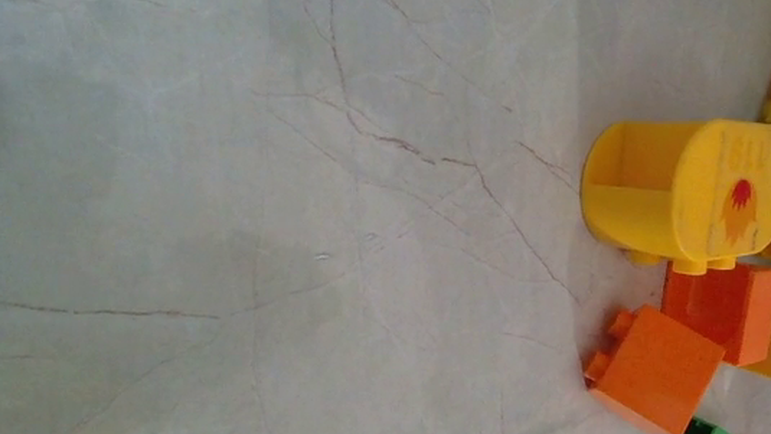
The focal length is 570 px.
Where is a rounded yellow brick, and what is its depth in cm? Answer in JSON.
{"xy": [685, 189], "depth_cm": 14.4}
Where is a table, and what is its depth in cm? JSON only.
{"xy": [290, 240], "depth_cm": 11.9}
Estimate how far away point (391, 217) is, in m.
0.132
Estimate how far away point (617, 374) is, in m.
0.174
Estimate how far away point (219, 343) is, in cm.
11.5
